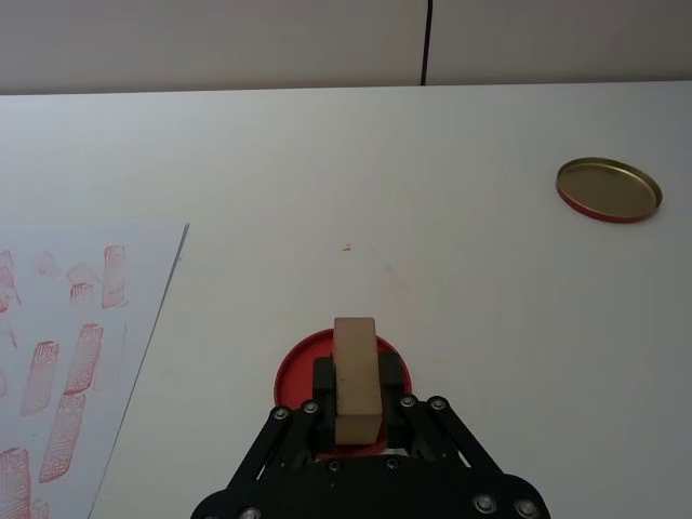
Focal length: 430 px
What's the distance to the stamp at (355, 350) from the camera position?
The camera is 16.9 centimetres from the stamp at (355, 350).
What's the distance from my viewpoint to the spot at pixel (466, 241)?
Its depth is about 26.7 centimetres.
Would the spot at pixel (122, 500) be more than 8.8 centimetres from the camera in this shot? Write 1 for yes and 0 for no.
1
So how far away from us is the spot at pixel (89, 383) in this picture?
Its depth is about 21.5 centimetres.
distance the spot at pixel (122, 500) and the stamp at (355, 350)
Best guess: 11.8 centimetres.
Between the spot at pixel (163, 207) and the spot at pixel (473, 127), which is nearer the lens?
It looks like the spot at pixel (163, 207) is nearer.
